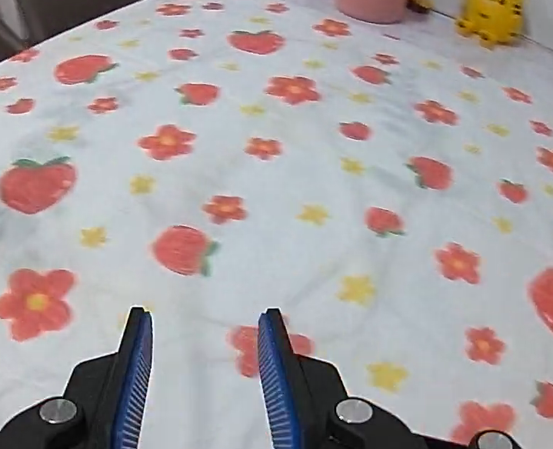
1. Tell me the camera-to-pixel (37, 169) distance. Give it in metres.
~0.416 meters.
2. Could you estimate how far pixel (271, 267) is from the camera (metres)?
~0.369 meters.
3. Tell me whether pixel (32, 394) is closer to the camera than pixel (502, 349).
Yes.
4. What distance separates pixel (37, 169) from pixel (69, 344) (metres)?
~0.202 meters.
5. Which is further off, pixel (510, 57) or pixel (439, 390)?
Pixel (510, 57).
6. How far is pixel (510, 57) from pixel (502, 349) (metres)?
~0.592 meters.
